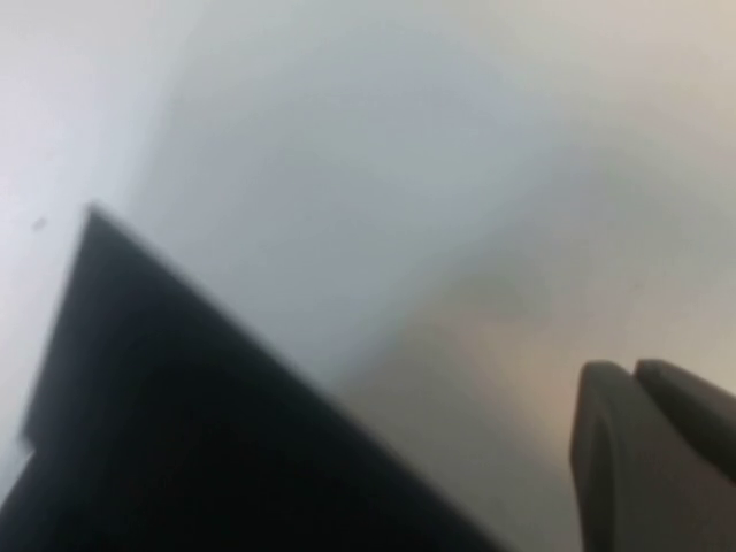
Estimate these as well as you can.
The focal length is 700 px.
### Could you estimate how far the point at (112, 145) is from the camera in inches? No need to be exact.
about 10 in

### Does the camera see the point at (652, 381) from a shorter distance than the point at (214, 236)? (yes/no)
yes

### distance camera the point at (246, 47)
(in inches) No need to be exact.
about 9 in

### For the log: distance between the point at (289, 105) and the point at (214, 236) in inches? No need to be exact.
about 2 in

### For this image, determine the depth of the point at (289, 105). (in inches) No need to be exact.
about 9 in

